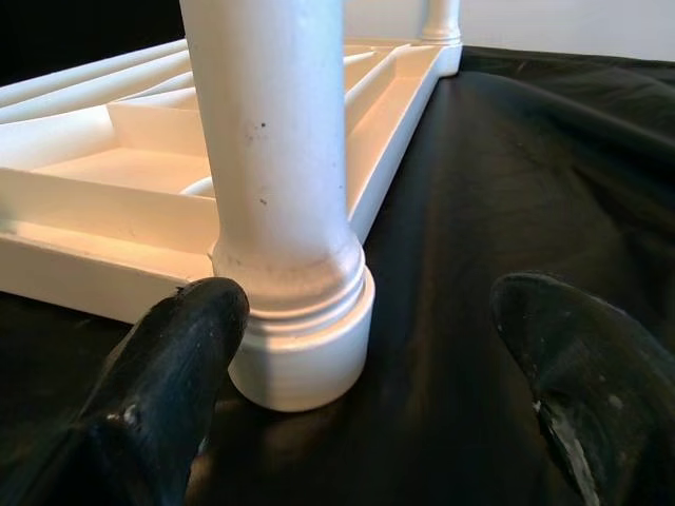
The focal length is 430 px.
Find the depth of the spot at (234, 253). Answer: Around 12 cm.
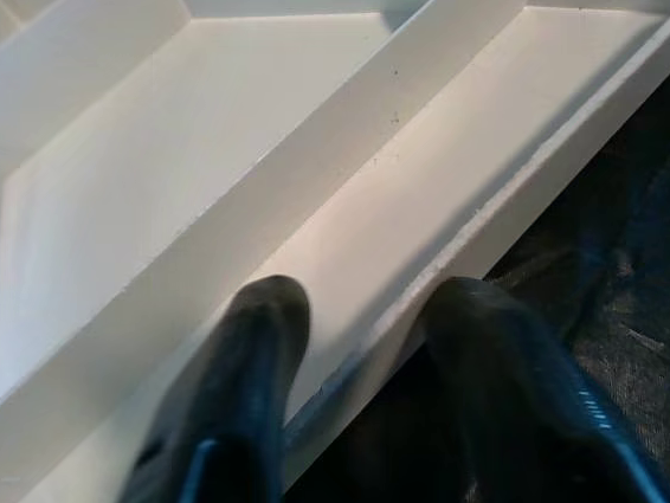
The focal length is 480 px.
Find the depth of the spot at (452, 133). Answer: Around 15 cm.
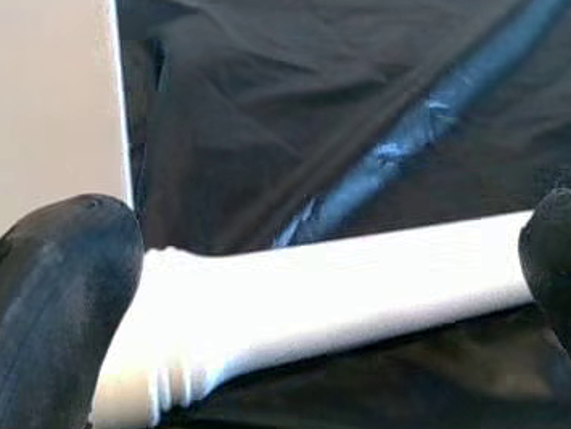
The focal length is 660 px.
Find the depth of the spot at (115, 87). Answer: Around 15 cm.
